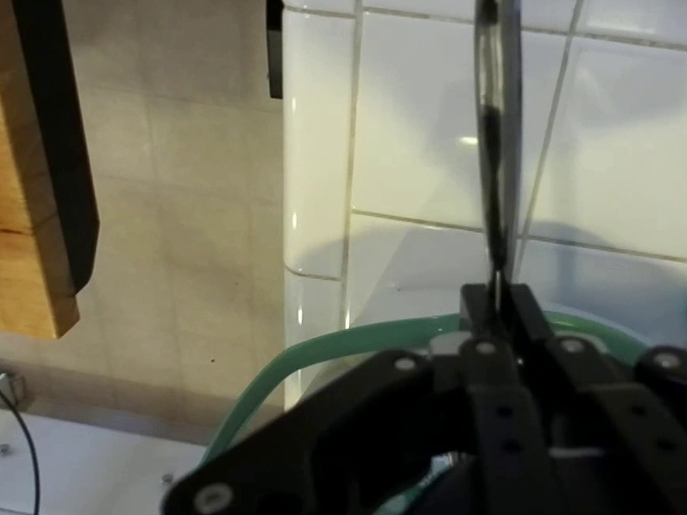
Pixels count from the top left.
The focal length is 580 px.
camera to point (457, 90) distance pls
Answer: about 29.4 cm
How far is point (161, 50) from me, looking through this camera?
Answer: about 131.5 cm
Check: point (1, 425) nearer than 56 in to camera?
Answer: no
